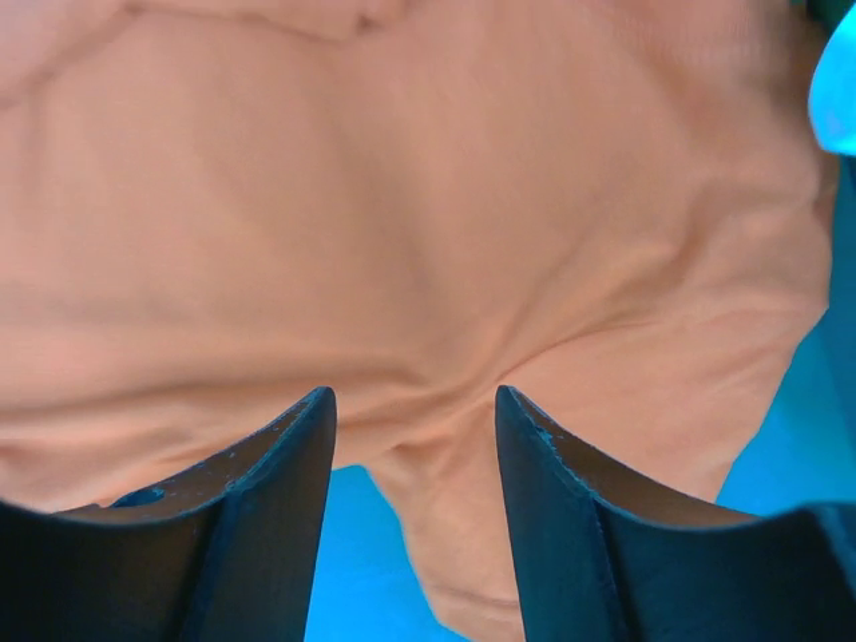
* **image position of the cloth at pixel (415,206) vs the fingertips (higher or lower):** higher
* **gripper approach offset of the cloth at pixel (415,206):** 0.09 m
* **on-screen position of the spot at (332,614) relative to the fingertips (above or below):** below
